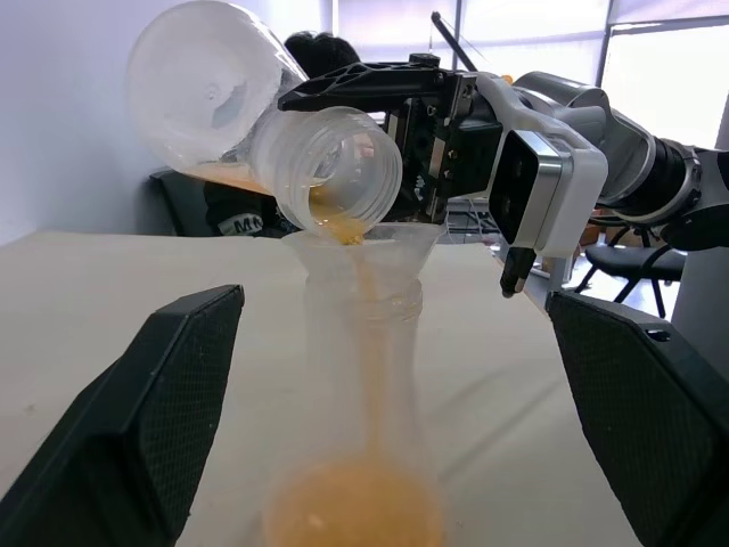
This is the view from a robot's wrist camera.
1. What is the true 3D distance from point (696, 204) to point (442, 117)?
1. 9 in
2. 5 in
1
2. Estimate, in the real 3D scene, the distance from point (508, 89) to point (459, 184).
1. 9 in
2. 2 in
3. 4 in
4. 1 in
2
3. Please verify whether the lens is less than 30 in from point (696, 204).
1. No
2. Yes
2
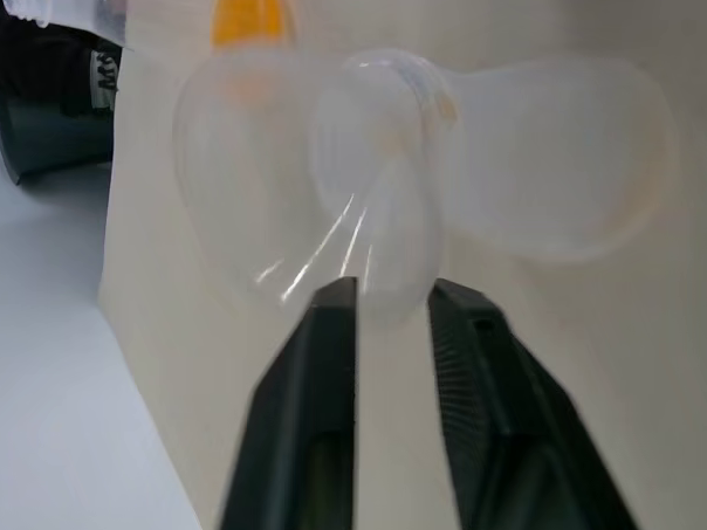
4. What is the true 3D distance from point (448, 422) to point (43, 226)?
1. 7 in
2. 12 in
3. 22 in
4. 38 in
4
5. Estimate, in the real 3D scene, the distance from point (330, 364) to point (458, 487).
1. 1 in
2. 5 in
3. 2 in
1
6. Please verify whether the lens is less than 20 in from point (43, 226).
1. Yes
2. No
2
